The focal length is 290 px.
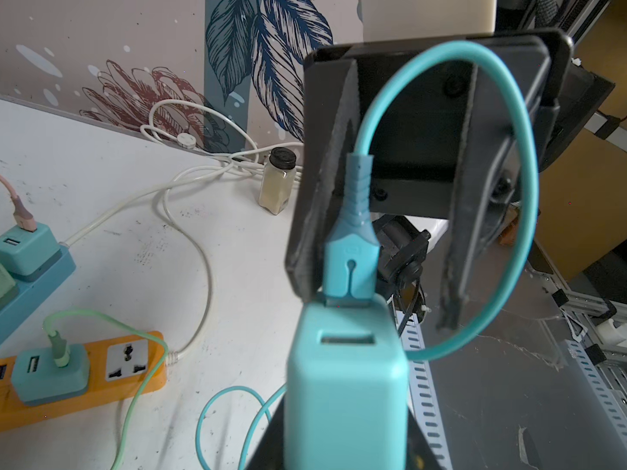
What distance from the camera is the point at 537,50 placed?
81mm

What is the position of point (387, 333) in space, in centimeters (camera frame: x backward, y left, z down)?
(-6.6, -1.8, 2.2)

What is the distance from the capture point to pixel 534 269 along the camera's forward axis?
66.8 centimetres

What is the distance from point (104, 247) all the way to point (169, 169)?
0.182m

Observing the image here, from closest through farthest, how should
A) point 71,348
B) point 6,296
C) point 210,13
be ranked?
point 71,348, point 6,296, point 210,13

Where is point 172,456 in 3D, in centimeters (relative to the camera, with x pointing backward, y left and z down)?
(-28.9, 13.2, 19.7)

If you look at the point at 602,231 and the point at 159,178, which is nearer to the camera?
the point at 159,178

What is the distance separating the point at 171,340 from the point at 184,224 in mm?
180

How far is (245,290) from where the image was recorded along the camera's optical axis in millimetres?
426

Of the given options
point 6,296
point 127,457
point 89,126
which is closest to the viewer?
point 127,457

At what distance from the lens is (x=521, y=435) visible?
381 mm

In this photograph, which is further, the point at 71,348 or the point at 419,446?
the point at 71,348

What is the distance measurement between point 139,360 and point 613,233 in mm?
1329

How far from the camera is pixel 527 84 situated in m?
0.080

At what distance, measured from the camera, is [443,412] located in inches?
14.87

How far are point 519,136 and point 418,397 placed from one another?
39.8cm

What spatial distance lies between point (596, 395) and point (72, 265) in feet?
2.698

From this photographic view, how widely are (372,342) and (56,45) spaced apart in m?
0.749

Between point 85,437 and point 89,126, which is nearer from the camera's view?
point 85,437

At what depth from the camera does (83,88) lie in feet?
1.987

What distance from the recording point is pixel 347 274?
7.8cm

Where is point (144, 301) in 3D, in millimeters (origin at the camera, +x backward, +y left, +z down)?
(-380, 205, 77)

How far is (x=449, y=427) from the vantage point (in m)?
0.366
